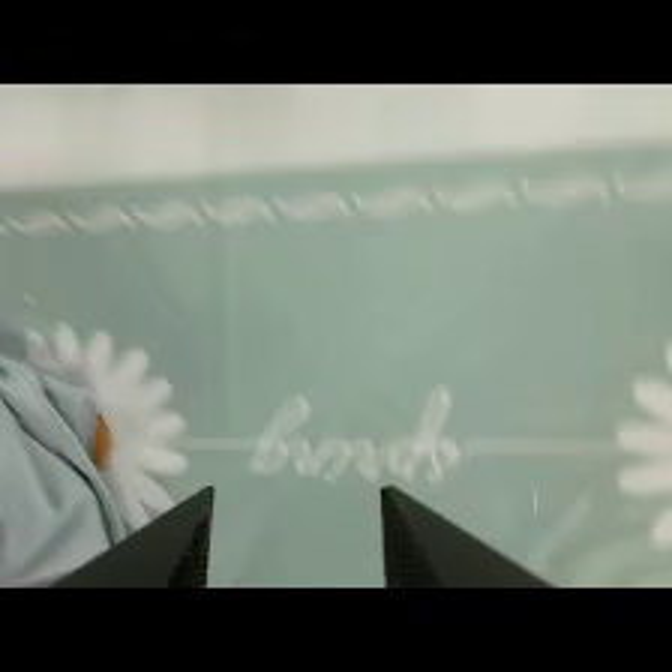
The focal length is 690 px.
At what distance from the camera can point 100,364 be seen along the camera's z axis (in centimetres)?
36.2

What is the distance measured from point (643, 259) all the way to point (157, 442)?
24.4 centimetres

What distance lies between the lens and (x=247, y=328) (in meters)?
0.339

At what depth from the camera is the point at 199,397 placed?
0.351 metres

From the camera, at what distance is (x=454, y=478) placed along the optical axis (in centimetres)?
32.4

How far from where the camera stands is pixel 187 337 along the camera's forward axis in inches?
13.71

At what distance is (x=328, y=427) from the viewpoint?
1.100ft

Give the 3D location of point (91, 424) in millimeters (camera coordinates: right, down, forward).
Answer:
(-107, 27, 368)

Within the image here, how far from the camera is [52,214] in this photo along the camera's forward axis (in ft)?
1.168

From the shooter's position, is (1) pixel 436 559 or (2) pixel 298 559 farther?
(2) pixel 298 559

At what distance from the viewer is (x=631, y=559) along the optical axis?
1.016ft

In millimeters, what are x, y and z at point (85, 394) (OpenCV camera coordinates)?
(-110, 11, 366)

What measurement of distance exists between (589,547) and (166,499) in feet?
0.685

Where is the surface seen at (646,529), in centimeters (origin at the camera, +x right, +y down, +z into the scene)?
(15.7, 6.9, 30.6)

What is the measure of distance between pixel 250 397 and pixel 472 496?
11.7 cm

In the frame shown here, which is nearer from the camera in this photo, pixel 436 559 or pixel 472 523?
pixel 436 559

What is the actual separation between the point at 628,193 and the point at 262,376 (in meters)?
0.181

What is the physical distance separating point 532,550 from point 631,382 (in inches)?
3.49

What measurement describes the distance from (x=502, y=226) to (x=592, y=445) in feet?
0.346

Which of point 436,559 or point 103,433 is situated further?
point 103,433

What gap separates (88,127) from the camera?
0.344m
